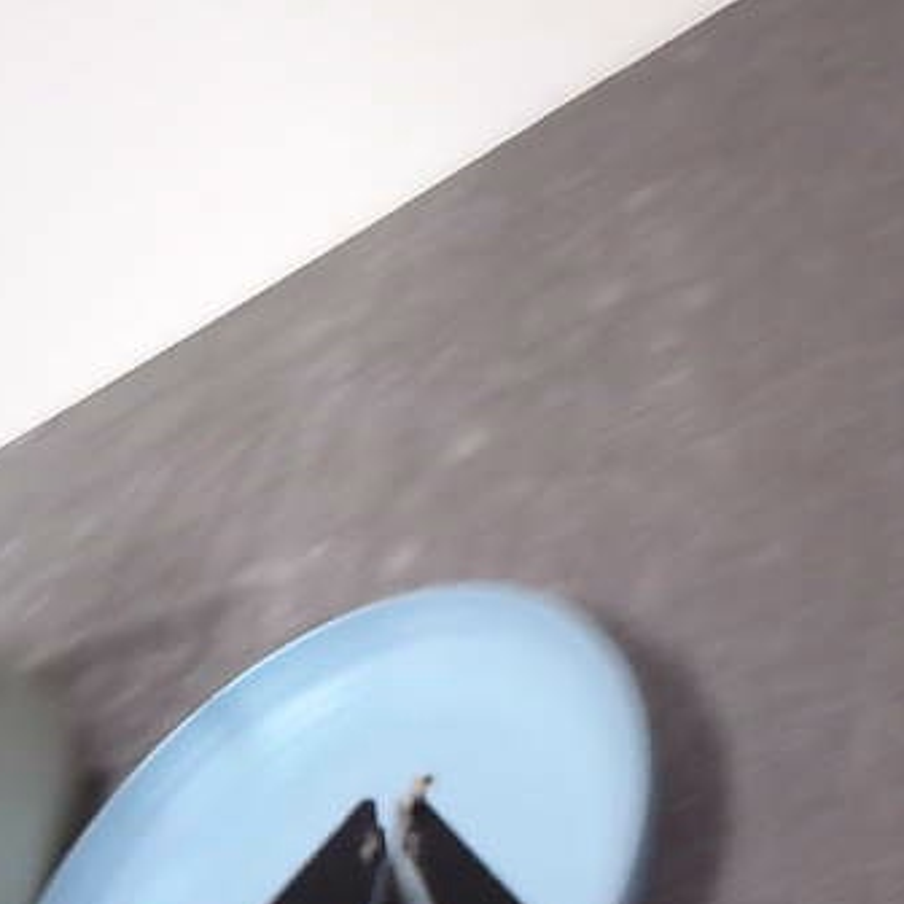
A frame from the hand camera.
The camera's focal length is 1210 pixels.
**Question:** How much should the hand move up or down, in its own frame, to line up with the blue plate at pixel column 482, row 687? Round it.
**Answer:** Down: 8cm.

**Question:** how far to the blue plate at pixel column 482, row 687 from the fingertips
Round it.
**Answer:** 21cm.

